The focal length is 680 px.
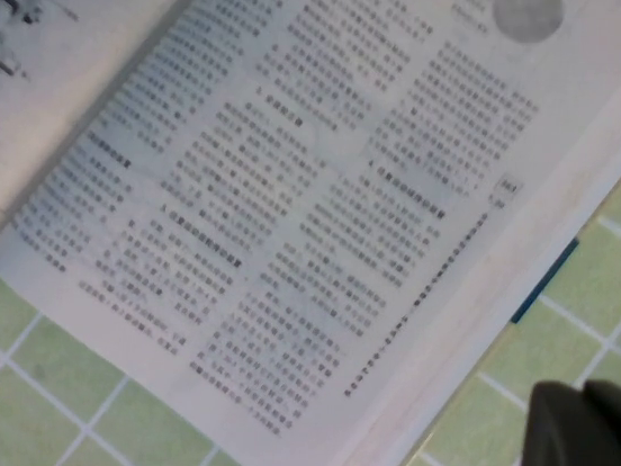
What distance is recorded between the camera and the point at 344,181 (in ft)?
0.93

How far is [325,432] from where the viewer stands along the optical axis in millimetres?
274

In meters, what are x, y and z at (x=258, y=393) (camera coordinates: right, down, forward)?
(-0.021, 0.064, 0.272)

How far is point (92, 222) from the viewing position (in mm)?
286

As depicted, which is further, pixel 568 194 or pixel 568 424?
pixel 568 194

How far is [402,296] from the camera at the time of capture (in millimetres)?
282

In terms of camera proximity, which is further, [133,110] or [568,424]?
[133,110]

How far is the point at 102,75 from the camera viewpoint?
0.28 metres

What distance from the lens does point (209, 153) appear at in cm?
28.2

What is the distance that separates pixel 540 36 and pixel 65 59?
0.650ft

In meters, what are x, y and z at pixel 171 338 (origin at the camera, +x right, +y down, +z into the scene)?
(-0.057, 0.043, 0.278)

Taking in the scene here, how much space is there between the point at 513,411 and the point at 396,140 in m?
0.12

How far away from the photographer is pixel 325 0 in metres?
0.29

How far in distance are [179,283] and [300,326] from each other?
0.05 meters

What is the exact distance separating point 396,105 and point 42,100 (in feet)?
0.48

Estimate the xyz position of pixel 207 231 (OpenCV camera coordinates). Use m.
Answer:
(-0.042, -0.001, 0.280)

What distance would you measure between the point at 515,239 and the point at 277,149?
105mm

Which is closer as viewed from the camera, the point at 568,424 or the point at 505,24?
the point at 568,424

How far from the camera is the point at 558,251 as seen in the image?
11.13 inches

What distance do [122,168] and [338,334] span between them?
4.46 inches

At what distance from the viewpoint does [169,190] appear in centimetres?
28.6
